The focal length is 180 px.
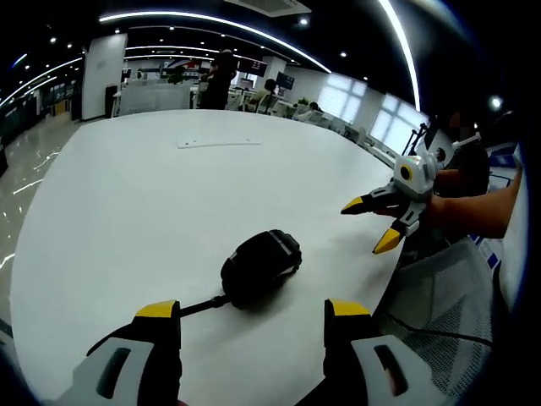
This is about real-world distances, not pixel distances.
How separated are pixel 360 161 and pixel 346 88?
559.7 centimetres

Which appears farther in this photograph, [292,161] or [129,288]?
[292,161]

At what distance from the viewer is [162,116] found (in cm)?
66.5

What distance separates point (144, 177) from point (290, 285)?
0.341m

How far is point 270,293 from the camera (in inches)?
8.22

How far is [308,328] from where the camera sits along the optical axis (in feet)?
0.595

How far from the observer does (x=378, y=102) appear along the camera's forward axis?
3.770m

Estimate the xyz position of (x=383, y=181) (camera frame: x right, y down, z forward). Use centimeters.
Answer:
(68.4, -17.7, 82.0)

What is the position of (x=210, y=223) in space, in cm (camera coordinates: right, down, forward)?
(-8.0, 1.7, 27.1)

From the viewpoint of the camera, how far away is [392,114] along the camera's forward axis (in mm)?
3572

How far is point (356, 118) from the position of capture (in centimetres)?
447.2

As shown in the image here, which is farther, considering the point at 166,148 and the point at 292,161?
the point at 292,161

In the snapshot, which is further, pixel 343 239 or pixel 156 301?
pixel 343 239

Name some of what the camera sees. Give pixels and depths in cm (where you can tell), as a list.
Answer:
- cord [199,306]
- tape measure [260,266]: 15.3 cm

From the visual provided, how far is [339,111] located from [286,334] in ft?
20.909

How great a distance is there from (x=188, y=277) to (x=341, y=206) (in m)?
0.388

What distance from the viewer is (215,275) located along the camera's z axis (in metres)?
0.209

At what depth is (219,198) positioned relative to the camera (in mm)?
323
